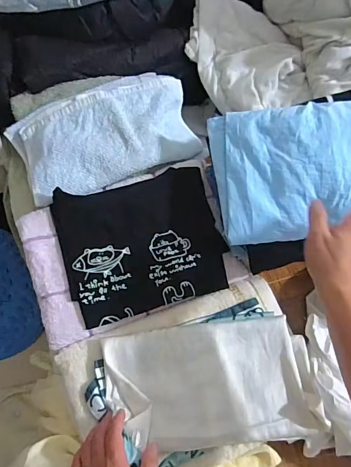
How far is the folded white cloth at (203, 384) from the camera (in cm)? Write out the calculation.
Endpoints: (109, 402), (312, 382)
True size: about 28.9 cm
Size in pixels = sqrt((312 - 109)^2 + (402 - 382)^2) = 204 px
Focal length: about 370 px
Distance from the camera = focal length * true size / size in pixels = 370 * 28.9 / 204 = 52.4 cm
